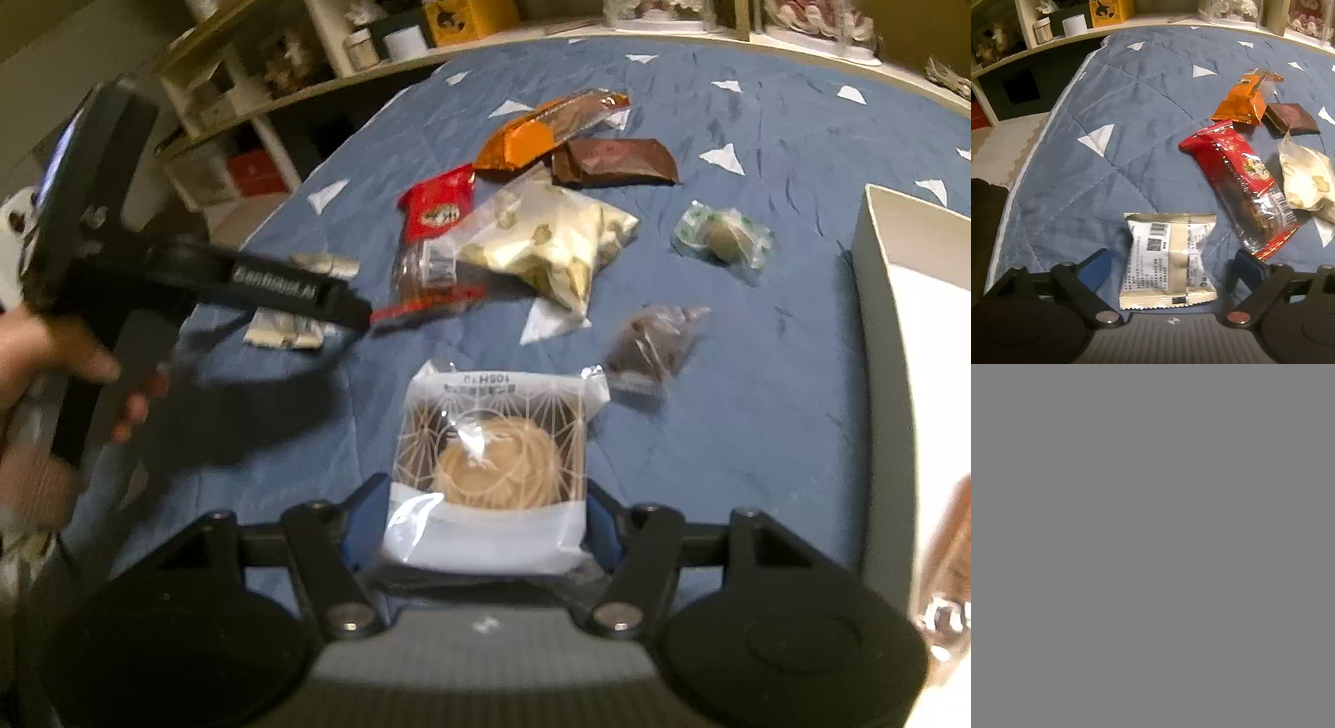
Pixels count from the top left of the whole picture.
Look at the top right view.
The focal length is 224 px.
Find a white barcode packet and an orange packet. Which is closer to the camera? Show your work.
White barcode packet: at (1171, 252), depth: about 13.8 cm
Orange packet: at (1245, 103), depth: about 21.4 cm
Comparison: 13.8 < 21.4
Closer: white barcode packet
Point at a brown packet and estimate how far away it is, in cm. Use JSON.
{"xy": [1290, 118], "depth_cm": 23.5}
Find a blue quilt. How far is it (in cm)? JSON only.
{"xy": [1129, 117], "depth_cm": 22.7}
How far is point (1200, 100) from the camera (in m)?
0.25
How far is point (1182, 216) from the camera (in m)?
0.15
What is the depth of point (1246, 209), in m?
0.16
